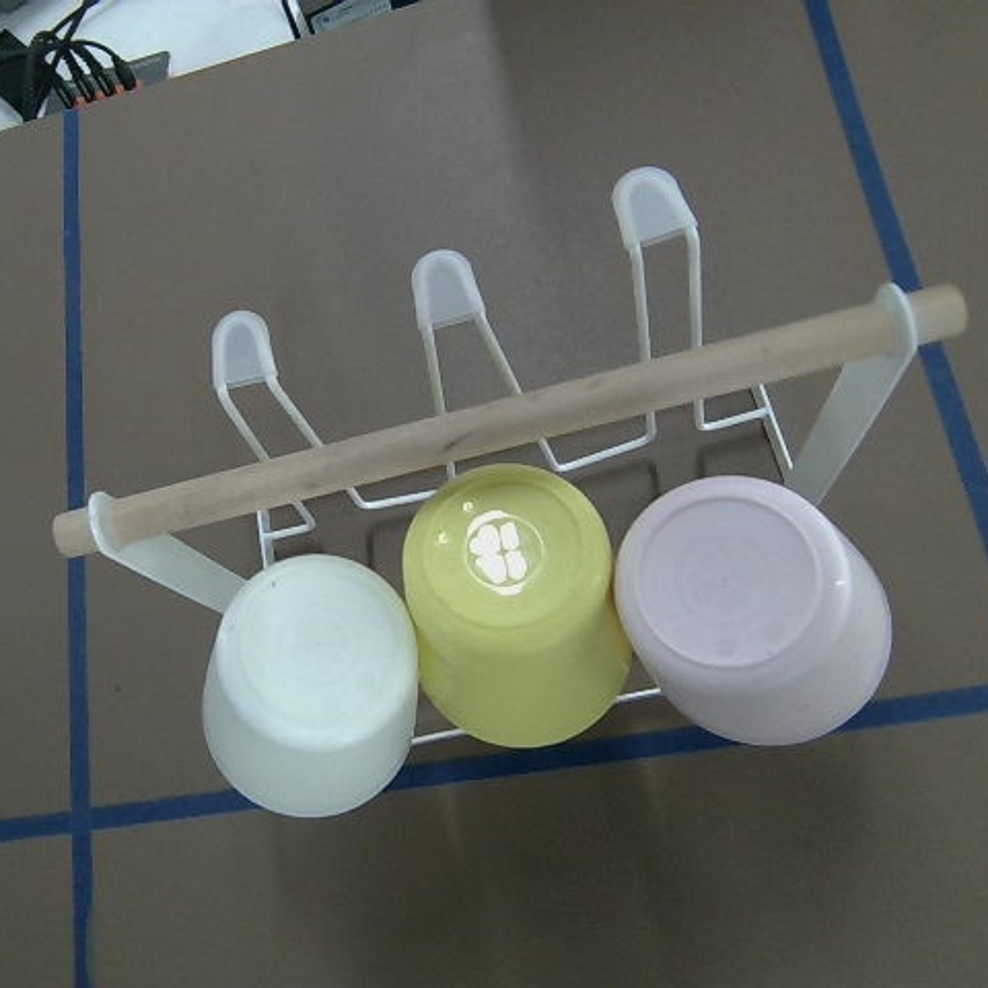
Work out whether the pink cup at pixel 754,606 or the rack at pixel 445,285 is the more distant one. The rack is the farther one.
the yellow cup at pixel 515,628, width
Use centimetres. 5.4 cm, roughly.
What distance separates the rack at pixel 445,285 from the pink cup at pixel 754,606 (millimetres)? Roughly 128 mm.
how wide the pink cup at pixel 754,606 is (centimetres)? The pink cup at pixel 754,606: about 8.2 cm.
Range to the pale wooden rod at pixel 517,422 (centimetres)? Looks like 25.2 cm.
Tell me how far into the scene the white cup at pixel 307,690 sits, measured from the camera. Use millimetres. The depth is 260 mm.
